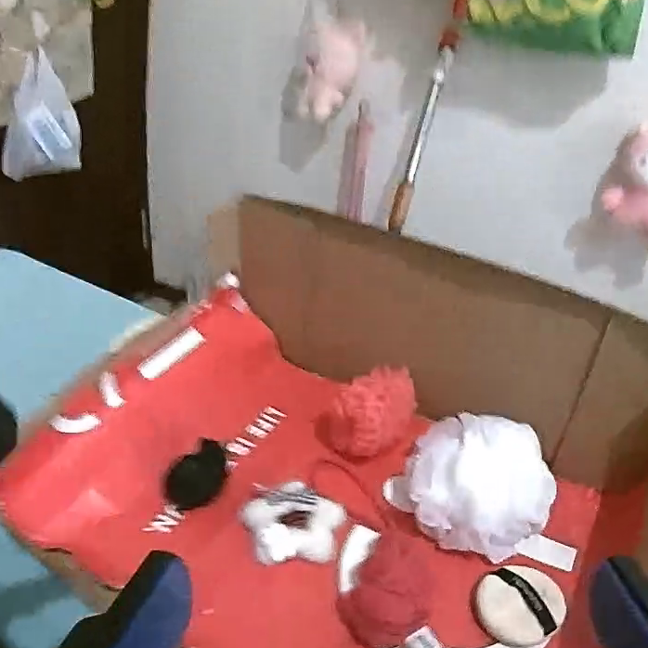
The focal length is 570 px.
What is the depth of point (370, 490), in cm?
37.7
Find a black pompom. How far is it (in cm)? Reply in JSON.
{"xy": [198, 477], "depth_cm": 33.3}
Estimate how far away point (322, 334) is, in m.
0.44
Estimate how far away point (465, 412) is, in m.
0.42
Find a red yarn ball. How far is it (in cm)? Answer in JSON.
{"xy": [369, 419], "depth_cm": 36.0}
